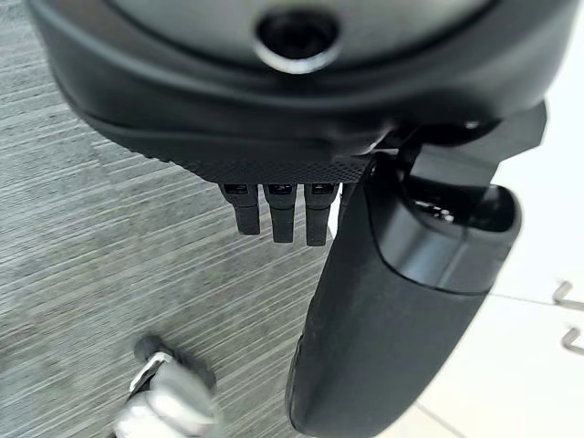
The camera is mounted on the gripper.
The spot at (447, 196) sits 2 inches from the camera.
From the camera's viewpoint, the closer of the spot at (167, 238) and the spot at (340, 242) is the spot at (340, 242).
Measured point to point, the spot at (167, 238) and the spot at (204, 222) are 3 inches apart.
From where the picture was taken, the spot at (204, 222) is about 25 inches away.
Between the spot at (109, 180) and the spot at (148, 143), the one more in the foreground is the spot at (148, 143).
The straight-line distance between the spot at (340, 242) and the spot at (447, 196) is 1 inch.
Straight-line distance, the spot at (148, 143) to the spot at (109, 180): 24 inches.
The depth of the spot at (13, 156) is 20 inches.
